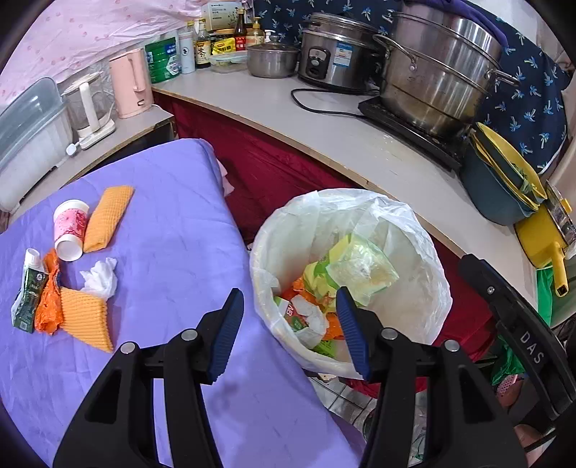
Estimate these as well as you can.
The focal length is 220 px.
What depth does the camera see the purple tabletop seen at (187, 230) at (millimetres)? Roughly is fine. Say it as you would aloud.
two hundred eighty-nine millimetres
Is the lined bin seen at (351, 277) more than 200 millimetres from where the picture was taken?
yes
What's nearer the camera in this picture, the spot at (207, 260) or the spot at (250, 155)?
the spot at (207, 260)
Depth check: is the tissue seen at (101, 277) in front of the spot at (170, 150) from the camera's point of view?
yes
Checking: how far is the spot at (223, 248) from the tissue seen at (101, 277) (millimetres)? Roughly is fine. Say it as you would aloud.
one hundred seventy-one millimetres
